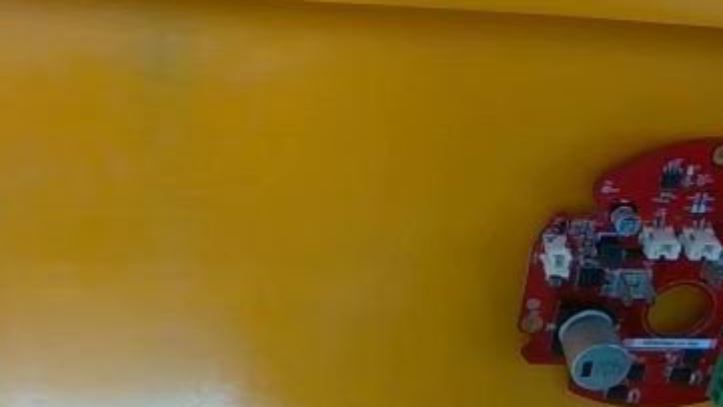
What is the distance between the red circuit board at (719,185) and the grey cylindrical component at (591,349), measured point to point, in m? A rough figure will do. 0.05
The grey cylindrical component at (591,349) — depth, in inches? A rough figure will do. 8
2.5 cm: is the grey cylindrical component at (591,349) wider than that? No
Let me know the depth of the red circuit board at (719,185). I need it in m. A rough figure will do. 0.21
